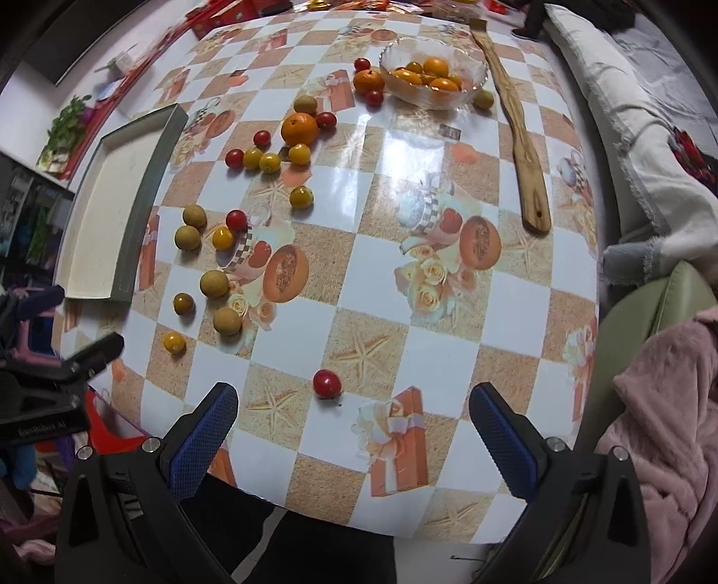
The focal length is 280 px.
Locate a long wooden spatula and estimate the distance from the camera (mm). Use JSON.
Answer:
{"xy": [523, 148], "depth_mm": 224}

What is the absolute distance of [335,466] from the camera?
0.210 m

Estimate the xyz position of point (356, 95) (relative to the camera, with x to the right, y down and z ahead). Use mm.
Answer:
(4, -255, 263)

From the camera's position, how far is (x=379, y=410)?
0.215 m

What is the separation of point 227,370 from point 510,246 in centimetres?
28.5

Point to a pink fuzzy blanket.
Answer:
(664, 404)

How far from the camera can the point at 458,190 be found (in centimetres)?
23.5

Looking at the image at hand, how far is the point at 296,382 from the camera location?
0.739 feet

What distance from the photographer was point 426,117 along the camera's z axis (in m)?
0.251

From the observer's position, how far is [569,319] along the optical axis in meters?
0.201

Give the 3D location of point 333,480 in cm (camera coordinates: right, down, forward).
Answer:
(-1.6, 15.1, 20.7)

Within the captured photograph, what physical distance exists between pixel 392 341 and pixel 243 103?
358 mm

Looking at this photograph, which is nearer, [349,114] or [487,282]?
[487,282]

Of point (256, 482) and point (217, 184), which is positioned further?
point (217, 184)

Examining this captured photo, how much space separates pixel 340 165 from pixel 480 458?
30.6 centimetres

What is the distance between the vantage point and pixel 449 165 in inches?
9.43

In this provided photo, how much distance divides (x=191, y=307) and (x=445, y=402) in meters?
0.247

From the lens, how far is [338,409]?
21.9 cm
